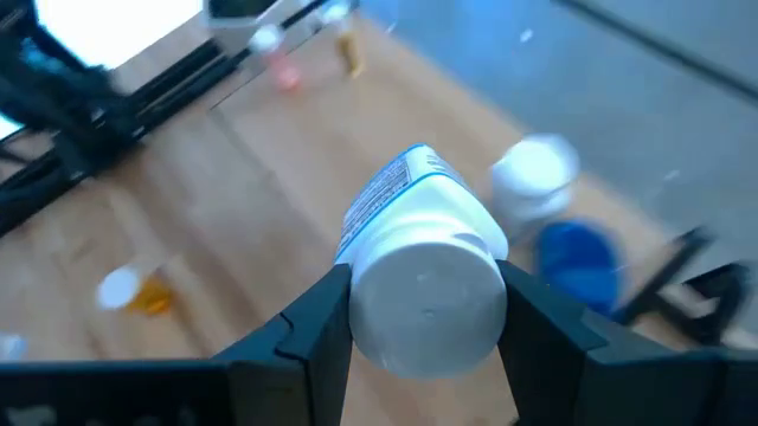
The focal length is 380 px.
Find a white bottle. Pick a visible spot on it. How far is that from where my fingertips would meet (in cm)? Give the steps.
Where the fingertips would meet: at (423, 279), depth: about 10.9 cm
White bottle: at (422, 244), depth: about 8.8 cm
Forward = object depth - fingertip depth = 8.8 - 10.9 = -2.1 cm
Right of the fingertips: about -0.2 cm
Down from the fingertips: about -1.2 cm
Straight-line distance = sqrt(forward^2 + right^2 + down^2) = sqrt((-2.1)^2 + (-0.2)^2 + (-1.2)^2) = 2.4 cm
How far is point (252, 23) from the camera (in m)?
0.469
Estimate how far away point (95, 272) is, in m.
0.519
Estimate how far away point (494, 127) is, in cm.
35.0
